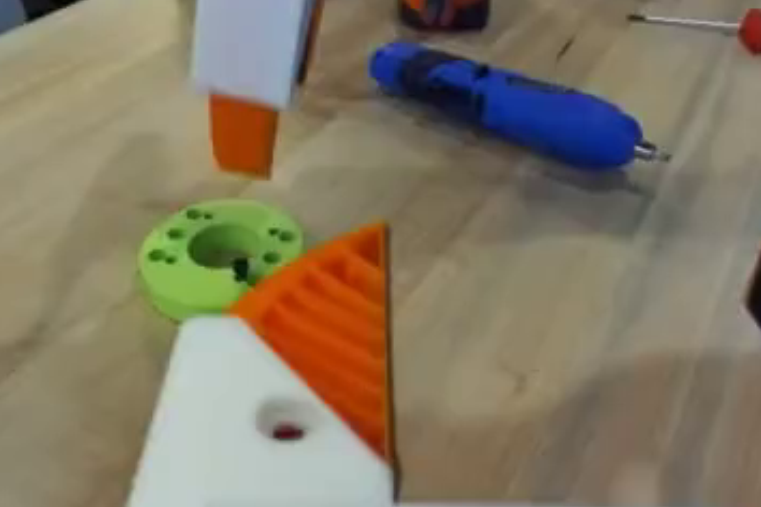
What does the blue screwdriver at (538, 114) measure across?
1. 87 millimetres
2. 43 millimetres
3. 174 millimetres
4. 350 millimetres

2

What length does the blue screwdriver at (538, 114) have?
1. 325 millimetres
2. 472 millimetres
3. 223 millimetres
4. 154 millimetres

3

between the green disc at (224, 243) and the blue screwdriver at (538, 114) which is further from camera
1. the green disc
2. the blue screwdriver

2

